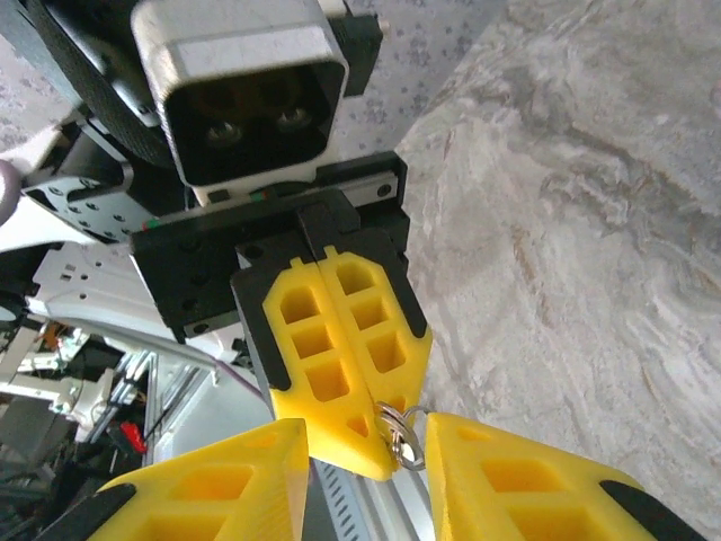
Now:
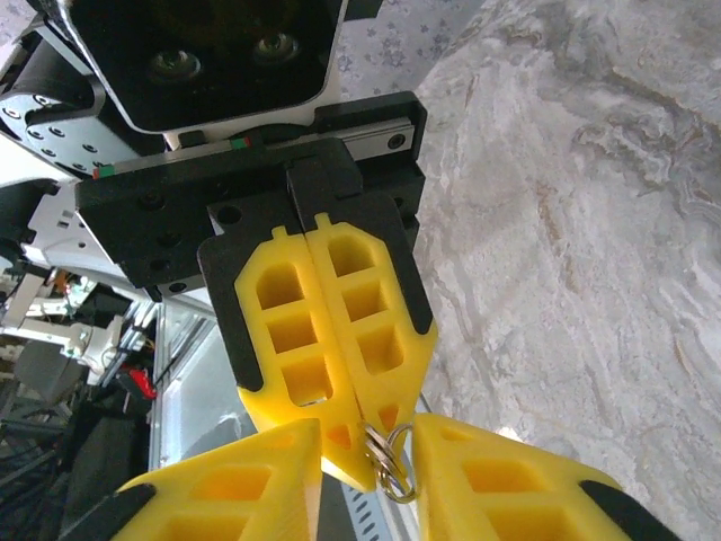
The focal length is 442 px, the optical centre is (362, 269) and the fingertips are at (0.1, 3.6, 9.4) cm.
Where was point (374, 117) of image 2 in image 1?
[364, 172]
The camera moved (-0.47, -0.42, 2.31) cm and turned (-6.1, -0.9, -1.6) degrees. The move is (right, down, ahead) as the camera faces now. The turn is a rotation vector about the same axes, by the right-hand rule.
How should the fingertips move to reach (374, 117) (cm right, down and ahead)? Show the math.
In image 1: (364, 172)
Lens distortion: small
Without the rotation = (364, 172) rotated by (6.1, 0.9, 1.6) degrees = (375, 121)
Parallax in y = 121 - 117 = 4 px, too small to triangulate
Depth by eye ≈ 12.2 cm
Right of the camera = (x - centre x) · depth / focal length = (374 - 362) · 12.2 / 442 = 0.3 cm
Down from the camera = (y - centre y) · depth / focal length = (117 - 269) · 12.2 / 442 = -4.2 cm
From the fingertips = (right, down, depth) - fingertips = (0.3, -4.2, 12.2) - (0.1, 3.6, 9.4) = (0.2, -7.8, 2.8) cm
Between the fingers? no
